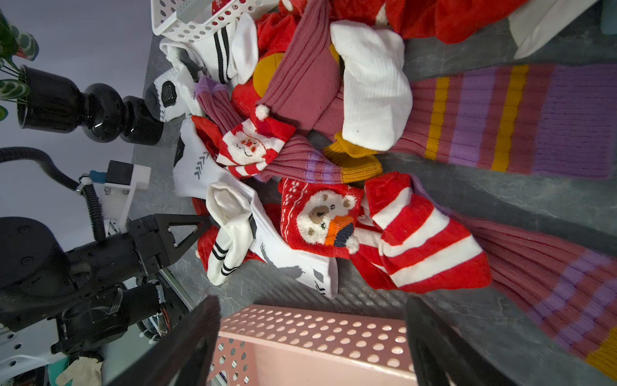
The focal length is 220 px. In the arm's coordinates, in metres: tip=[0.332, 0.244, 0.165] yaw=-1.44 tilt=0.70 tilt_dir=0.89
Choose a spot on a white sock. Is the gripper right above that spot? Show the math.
White sock: at (378, 91)
Going straight down, the gripper lands at: (378, 248)
Offset right in the picture ≈ 0.001 m
Offset up in the picture ≈ 0.137 m
Picture right, in the arm's axes = (cos(yaw), sin(yaw)) = (cos(-1.44), sin(-1.44)) = (0.130, -0.991)
Picture up, in the arm's axes = (-sin(yaw), cos(yaw)) = (0.991, 0.130)
Move = offset right × picture right + offset up × picture up = 0.001 × (0.130, -0.991) + 0.137 × (0.991, 0.130) = (0.136, 0.017) m
New position = tip + move = (0.332, 0.244) + (0.136, 0.017) = (0.468, 0.261) m
Length of the move = √(0.136² + 0.017²) = 0.137 m
Lined up (within 0.02 m)? 0.137 ≥ 0.02, so no
